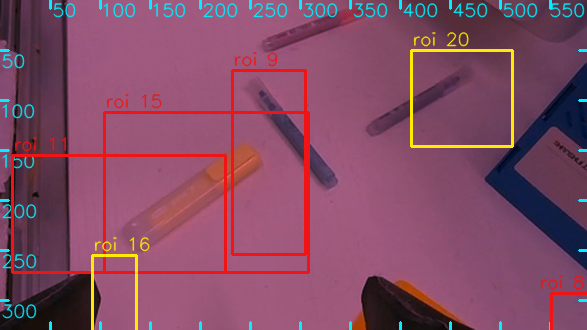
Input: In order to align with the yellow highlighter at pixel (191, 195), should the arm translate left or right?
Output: left
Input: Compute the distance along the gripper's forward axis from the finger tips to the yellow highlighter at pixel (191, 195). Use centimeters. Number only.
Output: 16.7
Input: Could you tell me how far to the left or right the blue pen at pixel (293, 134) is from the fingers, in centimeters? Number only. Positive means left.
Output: -4.0
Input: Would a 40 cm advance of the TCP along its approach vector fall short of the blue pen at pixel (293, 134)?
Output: no
